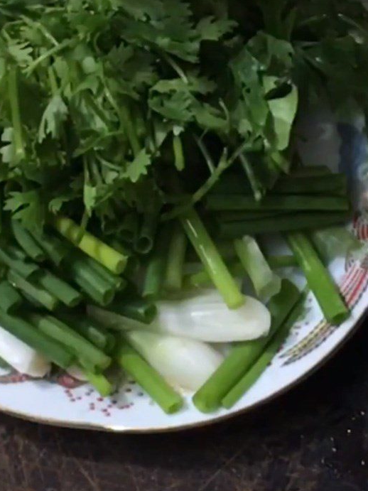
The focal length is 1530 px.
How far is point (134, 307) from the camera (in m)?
0.646
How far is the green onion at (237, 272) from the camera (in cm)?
65.5
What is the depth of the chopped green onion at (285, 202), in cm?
64.5
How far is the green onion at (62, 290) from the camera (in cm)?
64.2
